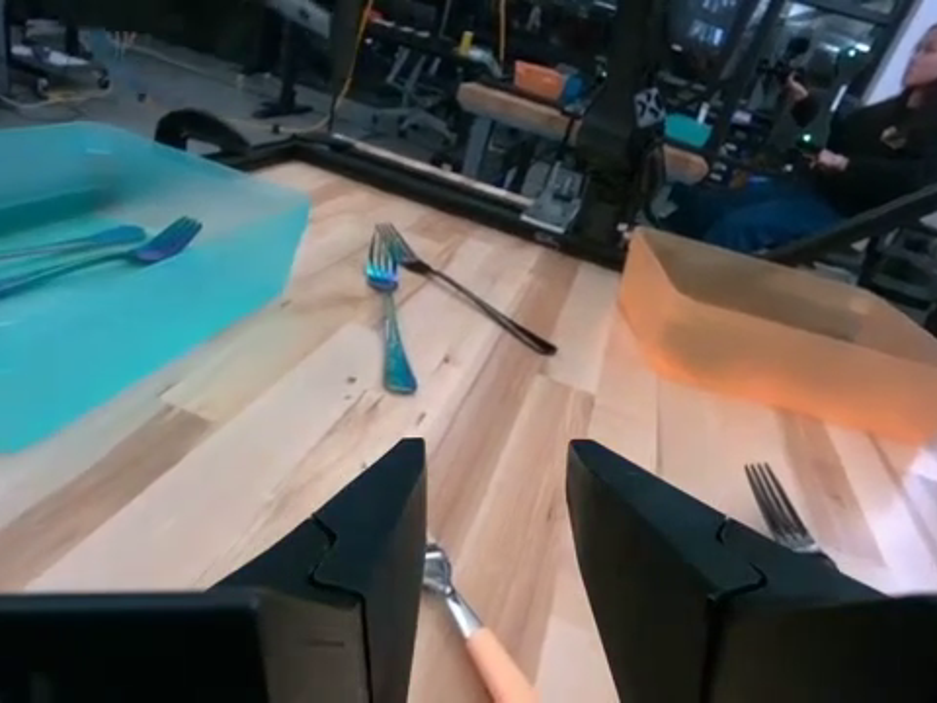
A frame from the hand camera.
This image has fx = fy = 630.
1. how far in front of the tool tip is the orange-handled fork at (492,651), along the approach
7.4 centimetres
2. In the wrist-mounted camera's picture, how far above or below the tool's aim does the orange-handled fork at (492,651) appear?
down 11.5 centimetres
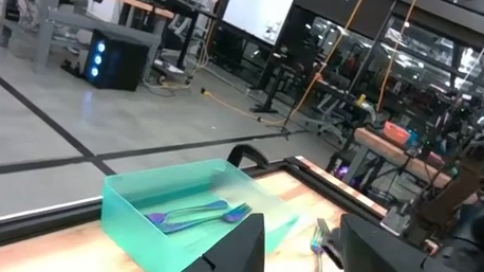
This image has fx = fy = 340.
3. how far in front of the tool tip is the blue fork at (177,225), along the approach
33.9 centimetres
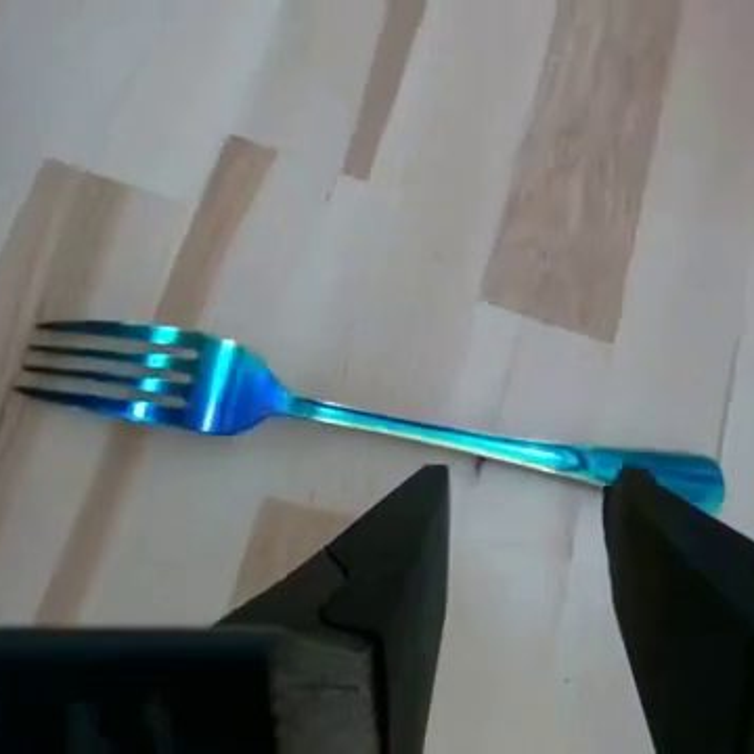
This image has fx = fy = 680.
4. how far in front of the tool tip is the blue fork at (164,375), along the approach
6.9 centimetres
